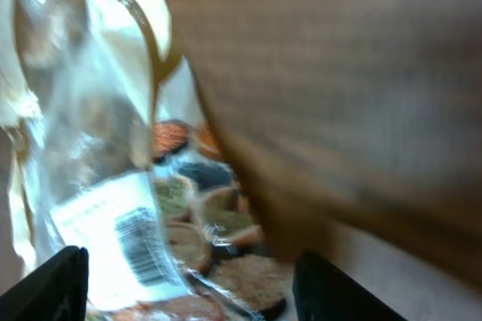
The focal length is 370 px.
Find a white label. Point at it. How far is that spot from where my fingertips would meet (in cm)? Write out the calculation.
Where the fingertips would meet: pixel (192, 266), depth ≈ 9.5 cm
White label: pixel (107, 221), depth ≈ 14.8 cm
Ahead = object depth - fingertip depth = 14.8 - 9.5 = 5.3 cm
Right of the fingertips ≈ -3.4 cm
Down from the fingertips ≈ 0.2 cm
Straight-line distance = √(ahead² + right² + down²) = √(5.3² + (-3.4)² + 0.2²) = 6.3 cm
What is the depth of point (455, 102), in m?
0.090
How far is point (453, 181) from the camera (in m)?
0.092
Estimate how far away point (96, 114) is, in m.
0.150
